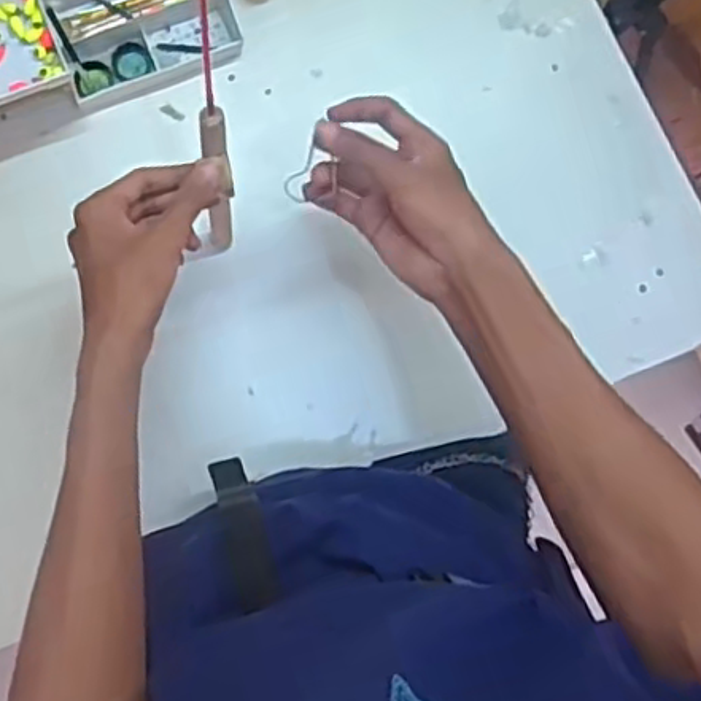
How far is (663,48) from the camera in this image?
1244 millimetres

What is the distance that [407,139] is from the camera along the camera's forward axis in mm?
594

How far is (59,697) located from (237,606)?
9.1 centimetres

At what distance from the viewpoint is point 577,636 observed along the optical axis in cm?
42.6

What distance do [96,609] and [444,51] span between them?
519mm

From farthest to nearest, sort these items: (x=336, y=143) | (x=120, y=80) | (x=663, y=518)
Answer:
(x=120, y=80) → (x=336, y=143) → (x=663, y=518)

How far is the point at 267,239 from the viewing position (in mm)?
721

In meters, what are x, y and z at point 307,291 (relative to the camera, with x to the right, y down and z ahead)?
(-0.036, -0.048, 0.730)

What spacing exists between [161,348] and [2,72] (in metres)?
0.238

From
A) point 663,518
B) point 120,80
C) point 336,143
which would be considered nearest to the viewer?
point 663,518

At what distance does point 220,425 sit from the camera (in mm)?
704

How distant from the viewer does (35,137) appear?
2.319 ft

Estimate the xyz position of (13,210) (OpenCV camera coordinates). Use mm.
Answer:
(-289, -119, 743)

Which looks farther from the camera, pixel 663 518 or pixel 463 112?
pixel 463 112

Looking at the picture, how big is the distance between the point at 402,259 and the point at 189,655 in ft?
0.868

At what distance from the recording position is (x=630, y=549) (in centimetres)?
48.3

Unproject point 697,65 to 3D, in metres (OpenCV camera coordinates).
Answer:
(0.440, -0.372, 1.221)

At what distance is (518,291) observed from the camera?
1.782 ft

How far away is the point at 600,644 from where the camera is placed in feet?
1.378

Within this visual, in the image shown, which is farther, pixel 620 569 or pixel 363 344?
pixel 363 344

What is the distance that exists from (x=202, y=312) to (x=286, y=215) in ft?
0.340

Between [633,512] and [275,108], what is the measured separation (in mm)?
409
